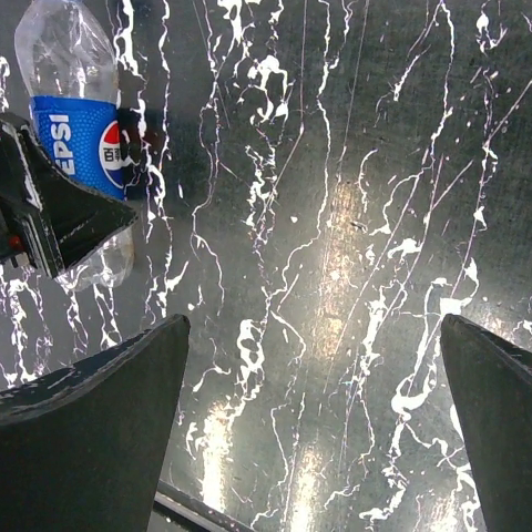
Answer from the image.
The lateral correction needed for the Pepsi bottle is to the left.
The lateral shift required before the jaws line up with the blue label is 17.1 cm left.
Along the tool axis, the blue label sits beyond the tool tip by 19.3 cm.
